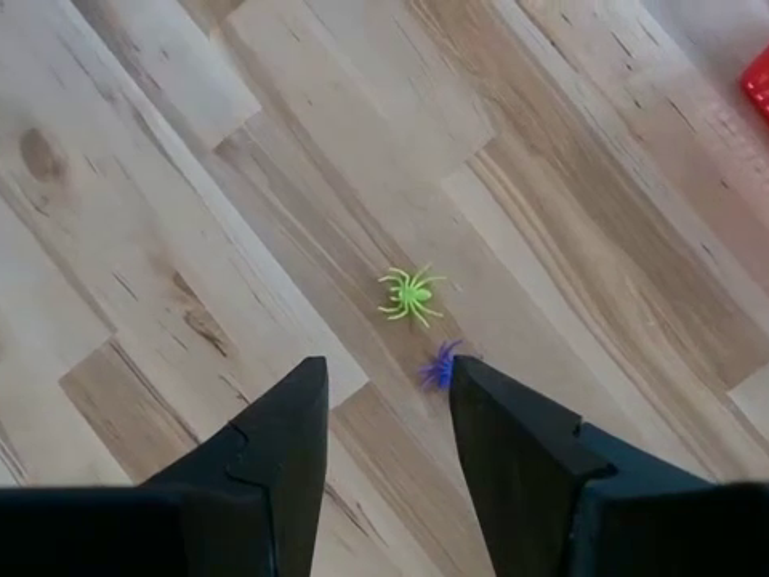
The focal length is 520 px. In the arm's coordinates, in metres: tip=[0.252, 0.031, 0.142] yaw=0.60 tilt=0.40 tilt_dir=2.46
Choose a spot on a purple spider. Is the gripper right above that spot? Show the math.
Purple spider: pixel (436, 371)
Going straight down, the gripper lands at: (404, 333)
Error right in the picture: about 0.016 m
Error up in the picture: about -0.019 m
Picture right, in the arm's axes = (cos(yaw), sin(yaw)) = (cos(0.60), sin(0.60)) = (0.825, 0.565)
Picture up, in the arm's axes = (-sin(yaw), cos(yaw)) = (-0.565, 0.825)
Move = error right * picture right + error up * picture up = 0.016 * (0.825, 0.565) + (-0.019) * (-0.565, 0.825) = (0.024, -0.007) m
New position = tip + move = (0.252, 0.031) + (0.024, -0.007) = (0.276, 0.024) m
Length of the move = sqrt(0.024^2 + (-0.007)^2) = 0.025 m
Lined up (within 0.02 m)? 0.025 >= 0.02, so no
